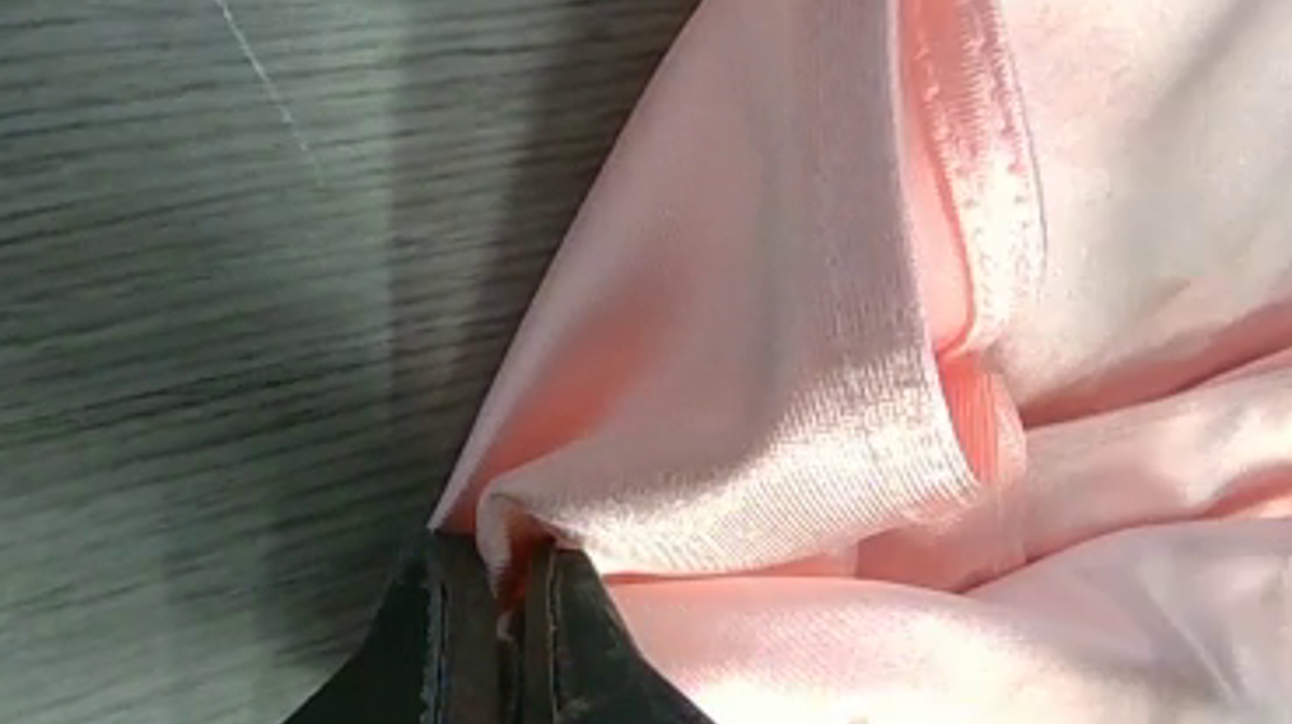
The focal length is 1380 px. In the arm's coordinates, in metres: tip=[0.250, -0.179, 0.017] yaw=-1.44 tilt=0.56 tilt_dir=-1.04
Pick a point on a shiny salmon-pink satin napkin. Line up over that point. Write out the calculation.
Shiny salmon-pink satin napkin: pixel (1143, 159)
Going straight down, the gripper lands at: (472, 523)
Error right in the image ≈ 0.103 m
Error up in the image ≈ 0.019 m
Image right, in the arm's axes = (cos(yaw), sin(yaw)) = (cos(-1.44), sin(-1.44)) = (0.130, -0.991)
Image up, in the arm's axes = (-sin(yaw), cos(yaw)) = (0.991, 0.130)
Move = error right × image right + error up × image up = 0.103 × (0.130, -0.991) + 0.019 × (0.991, 0.130) = (0.032, -0.100) m
Goal = tip + move = (0.250, -0.179) + (0.032, -0.100) = (0.282, -0.279) m
Length of the move = √(0.032² + (-0.100)²) = 0.105 m
Lined up before the move (within 0.02 m)? 0.105 ≥ 0.02, so no
